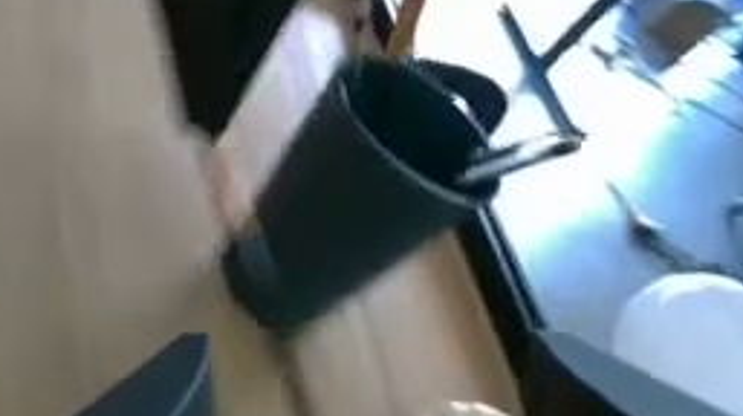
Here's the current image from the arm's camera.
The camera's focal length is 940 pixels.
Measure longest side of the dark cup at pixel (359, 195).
In the real world, the longest dimension of the dark cup at pixel (359, 195) is about 122 millimeters.
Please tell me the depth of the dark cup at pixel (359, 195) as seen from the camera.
From where the picture was taken, the dark cup at pixel (359, 195) is about 349 millimeters away.
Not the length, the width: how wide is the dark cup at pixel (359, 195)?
The dark cup at pixel (359, 195) has a width of 62 millimeters.
